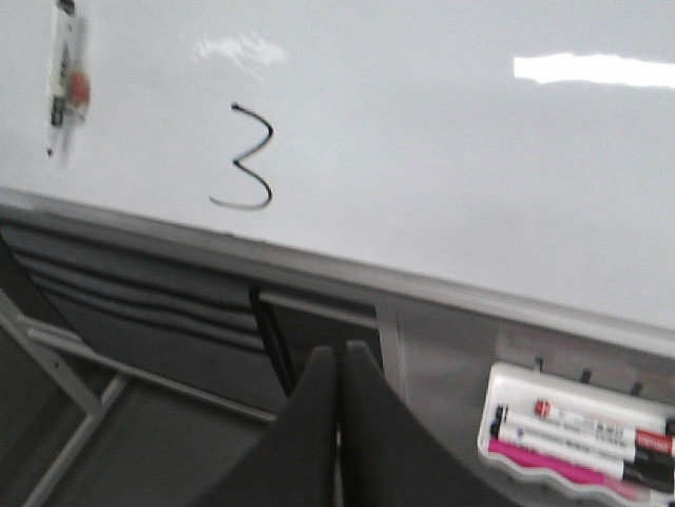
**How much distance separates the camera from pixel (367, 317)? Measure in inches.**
Roughly 20 in from the viewpoint.

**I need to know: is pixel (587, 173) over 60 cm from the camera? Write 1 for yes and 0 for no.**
0

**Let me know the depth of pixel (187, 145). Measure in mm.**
Roughly 442 mm from the viewpoint.

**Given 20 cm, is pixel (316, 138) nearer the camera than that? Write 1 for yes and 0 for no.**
0

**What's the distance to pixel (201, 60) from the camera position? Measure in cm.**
41 cm from the camera.

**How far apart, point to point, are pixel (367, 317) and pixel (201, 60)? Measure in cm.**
That's roughly 28 cm.

